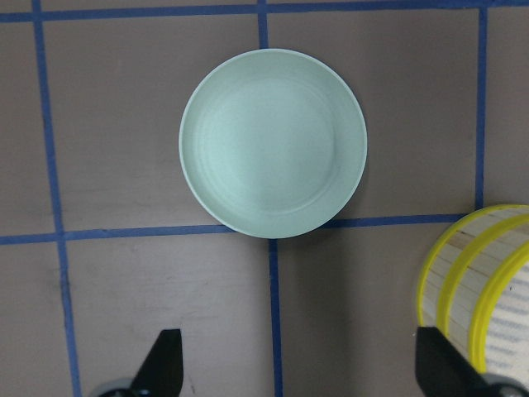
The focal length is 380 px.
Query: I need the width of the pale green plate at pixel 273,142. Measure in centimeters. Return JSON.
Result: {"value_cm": 20.1}
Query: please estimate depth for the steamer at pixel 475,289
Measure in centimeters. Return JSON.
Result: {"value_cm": 35.0}
